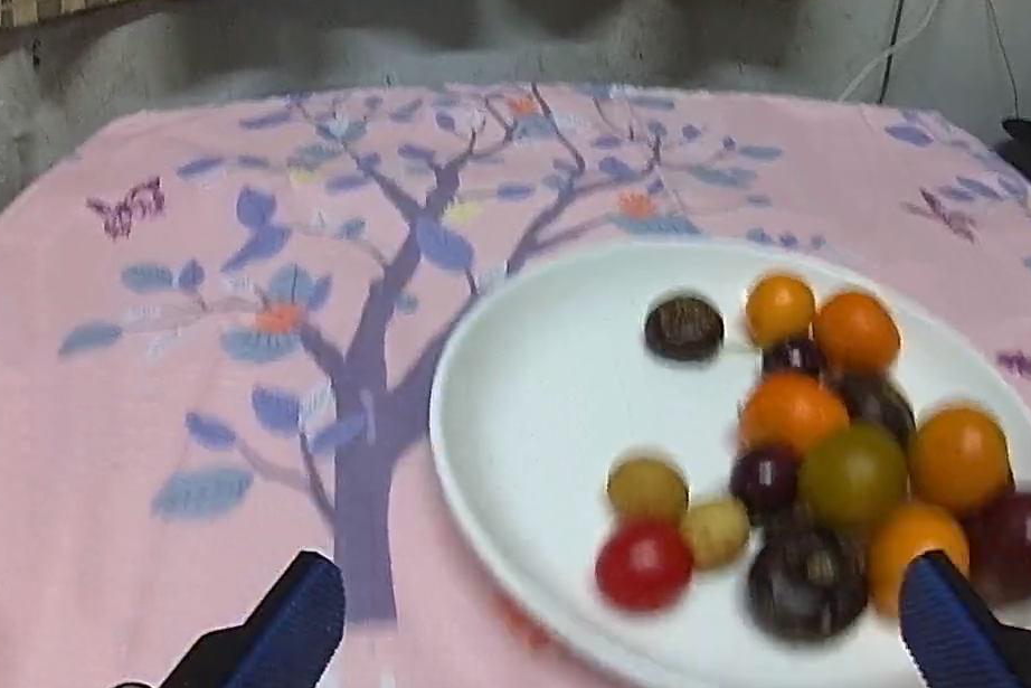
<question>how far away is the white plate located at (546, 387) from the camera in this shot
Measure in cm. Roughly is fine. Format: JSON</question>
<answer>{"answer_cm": 29}</answer>
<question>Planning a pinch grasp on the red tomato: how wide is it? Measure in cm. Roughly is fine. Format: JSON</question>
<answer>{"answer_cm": 3}</answer>
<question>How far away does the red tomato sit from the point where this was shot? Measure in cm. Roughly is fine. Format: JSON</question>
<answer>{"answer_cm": 20}</answer>
